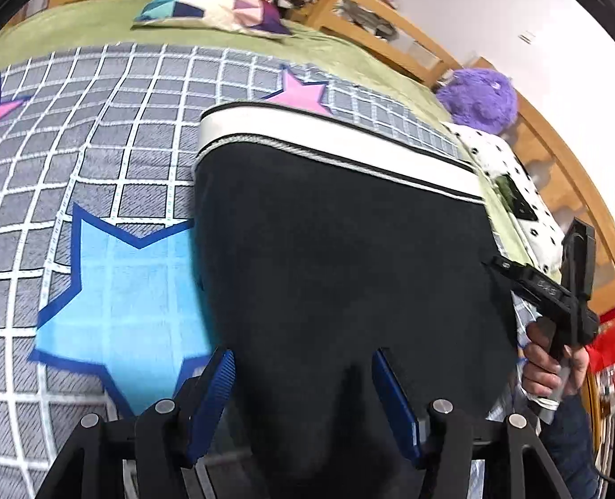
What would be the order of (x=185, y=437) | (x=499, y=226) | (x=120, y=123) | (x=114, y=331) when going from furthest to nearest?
(x=499, y=226)
(x=120, y=123)
(x=114, y=331)
(x=185, y=437)

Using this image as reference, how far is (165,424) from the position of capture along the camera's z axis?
58mm

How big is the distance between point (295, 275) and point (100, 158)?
18.7cm

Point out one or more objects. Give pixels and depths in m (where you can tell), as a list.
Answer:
- white waistband [330,138]
- grey checked blanket [129,142]: 0.190 m
- white spotted cushion [507,174]: 0.754 m
- purple plush [481,98]: 0.879 m
- patterned pillow [218,9]

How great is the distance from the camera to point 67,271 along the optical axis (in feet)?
0.391

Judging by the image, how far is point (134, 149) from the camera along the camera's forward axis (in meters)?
0.189

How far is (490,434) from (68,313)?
202 millimetres

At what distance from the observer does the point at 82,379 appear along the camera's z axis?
9.6 cm

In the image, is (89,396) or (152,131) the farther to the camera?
(152,131)

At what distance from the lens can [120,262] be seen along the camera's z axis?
0.142 meters

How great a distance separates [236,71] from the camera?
0.310 m

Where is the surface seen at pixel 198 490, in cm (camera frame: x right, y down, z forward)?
(-5.7, 12.2, 9.2)

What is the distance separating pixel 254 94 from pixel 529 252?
812 millimetres

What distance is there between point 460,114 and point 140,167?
1.278 meters

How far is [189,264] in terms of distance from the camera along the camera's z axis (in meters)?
0.164

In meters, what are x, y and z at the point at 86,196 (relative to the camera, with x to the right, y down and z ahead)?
(-0.158, -0.044, 0.149)

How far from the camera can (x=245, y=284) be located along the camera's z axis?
0.135 meters

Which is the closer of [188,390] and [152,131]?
[188,390]
